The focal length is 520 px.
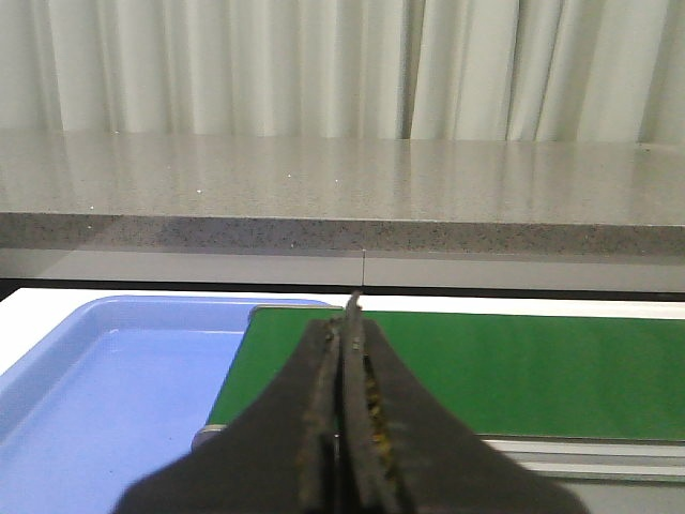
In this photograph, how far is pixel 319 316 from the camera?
0.43 meters

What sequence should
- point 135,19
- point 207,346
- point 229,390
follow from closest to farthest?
point 229,390 → point 207,346 → point 135,19

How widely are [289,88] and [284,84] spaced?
0.02 meters

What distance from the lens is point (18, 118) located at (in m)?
1.16

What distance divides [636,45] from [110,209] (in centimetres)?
107.2

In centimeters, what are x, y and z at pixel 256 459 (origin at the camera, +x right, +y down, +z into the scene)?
(-1.1, 2.7, 6.4)

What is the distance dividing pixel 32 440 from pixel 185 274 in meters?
0.28

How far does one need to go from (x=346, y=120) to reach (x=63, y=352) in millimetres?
828

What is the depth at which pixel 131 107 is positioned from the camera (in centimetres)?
114.4

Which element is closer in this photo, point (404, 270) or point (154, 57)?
point (404, 270)

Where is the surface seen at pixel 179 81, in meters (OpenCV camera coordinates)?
(-0.359, -0.331, 1.154)

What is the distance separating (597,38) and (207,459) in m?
1.29

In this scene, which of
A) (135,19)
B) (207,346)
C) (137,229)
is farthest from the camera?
(135,19)

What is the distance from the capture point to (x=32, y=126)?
3.827ft

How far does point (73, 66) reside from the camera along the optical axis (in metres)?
1.13

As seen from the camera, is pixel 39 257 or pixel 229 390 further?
pixel 39 257

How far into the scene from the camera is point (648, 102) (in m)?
1.14

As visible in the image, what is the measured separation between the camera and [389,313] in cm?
44.3

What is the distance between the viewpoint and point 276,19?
109.1cm

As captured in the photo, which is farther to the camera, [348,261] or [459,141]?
[459,141]

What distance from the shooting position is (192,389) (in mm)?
447

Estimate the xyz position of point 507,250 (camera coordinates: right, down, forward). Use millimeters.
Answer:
(191, 19, 610)

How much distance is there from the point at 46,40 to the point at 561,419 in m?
1.22
